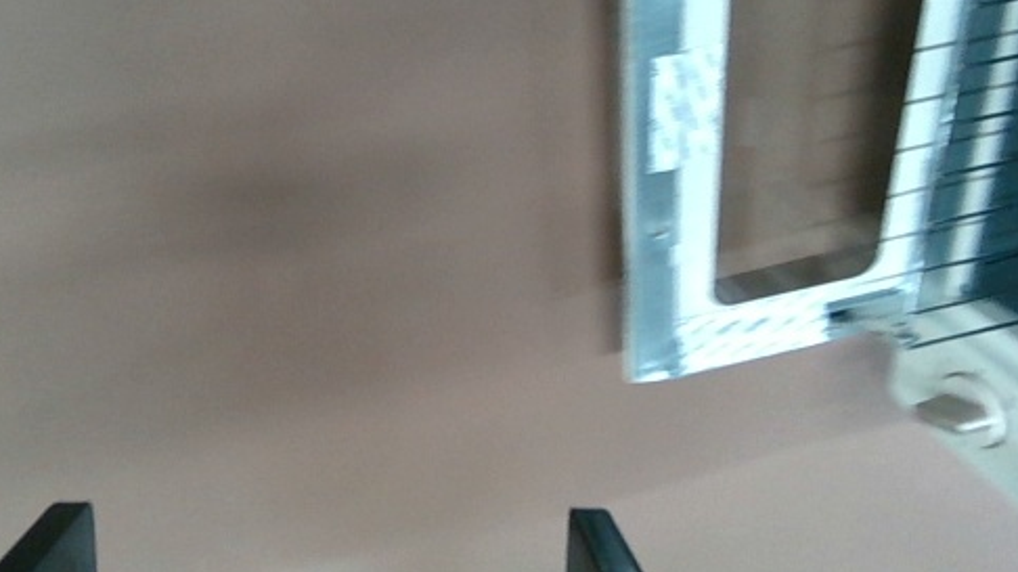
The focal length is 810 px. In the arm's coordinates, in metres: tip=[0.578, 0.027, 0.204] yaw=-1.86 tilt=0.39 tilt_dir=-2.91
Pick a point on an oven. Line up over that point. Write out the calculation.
Oven: pixel (964, 407)
Going straight down, the gripper lands at: (271, 139)
Error right in the picture ~ 0.317 m
Error up in the picture ~ -0.142 m
Picture right, in the arm's axes = (cos(yaw), sin(yaw)) = (cos(-1.86), sin(-1.86)) = (-0.285, -0.958)
Picture up, in the arm's axes = (-sin(yaw), cos(yaw)) = (0.958, -0.285)
Move = error right * picture right + error up * picture up = 0.317 * (-0.285, -0.958) + (-0.142) * (0.958, -0.285) = (-0.226, -0.263) m
New position = tip + move = (0.578, 0.027) + (-0.226, -0.263) = (0.352, -0.236) m
Length of the move = sqrt((-0.226)**2 + (-0.263)**2) = 0.347 m
Lined up to begin with (within 0.02 m)? 0.347 >= 0.02, so no
